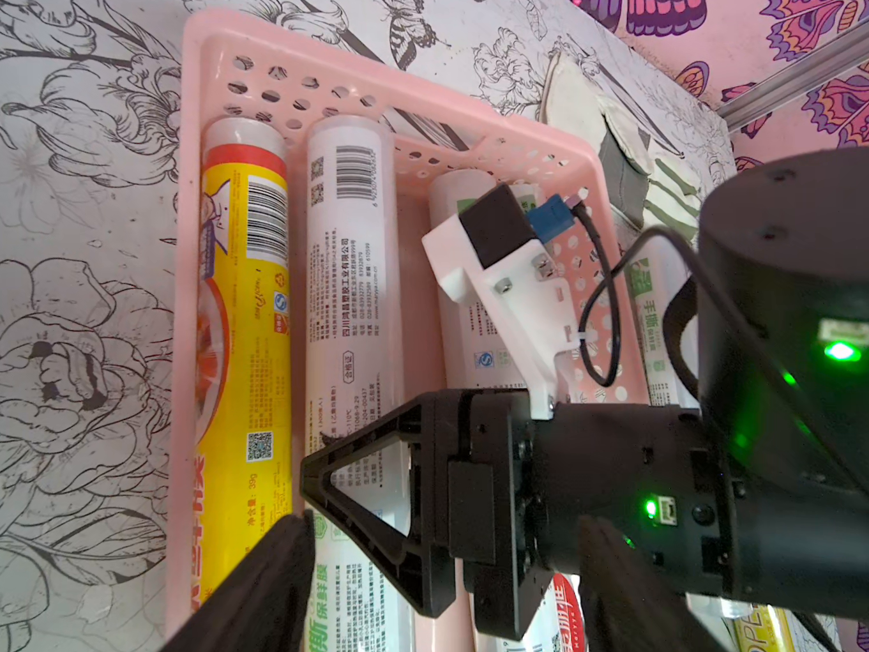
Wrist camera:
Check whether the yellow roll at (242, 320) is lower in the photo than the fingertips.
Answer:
no
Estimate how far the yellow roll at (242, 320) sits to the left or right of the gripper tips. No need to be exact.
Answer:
left by 9cm
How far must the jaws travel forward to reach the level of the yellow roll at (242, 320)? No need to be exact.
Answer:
10cm
